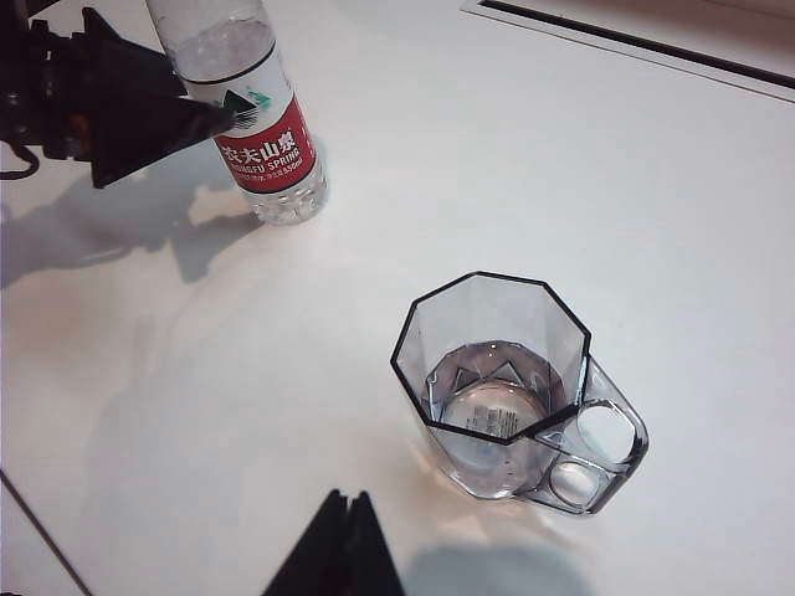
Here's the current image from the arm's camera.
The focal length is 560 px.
The TCP must translate sideways to align with the bottle, by 100 mm left.
Along the gripper's pointing direction, the bottle lies ahead of the fingertips by 279 mm.
